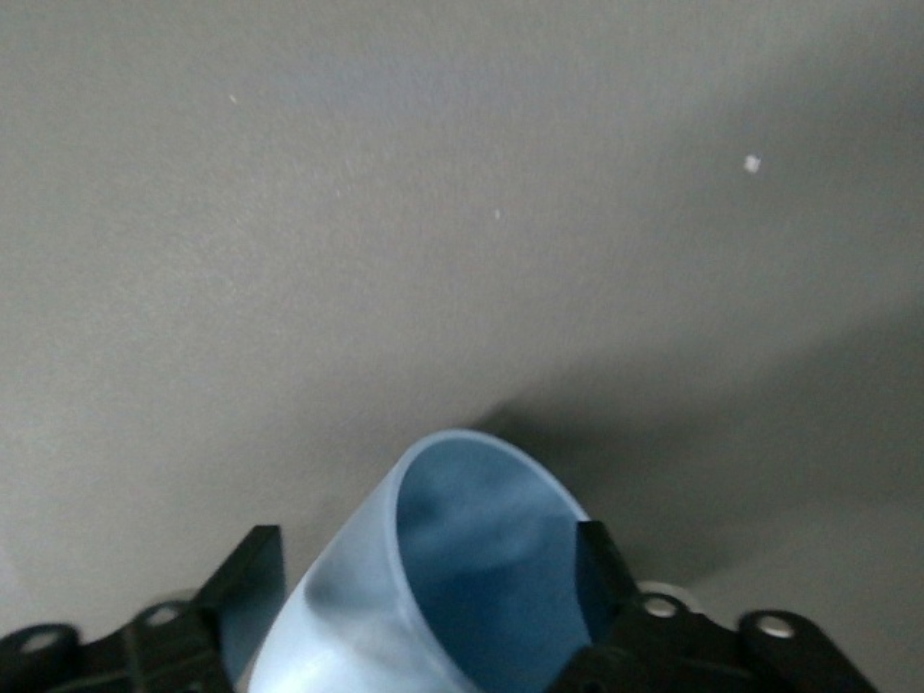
From the wrist camera view, how far is the cup seen at x=433, y=579 from the fingertips?
1: 3.4 cm 2: 1.6 cm
2
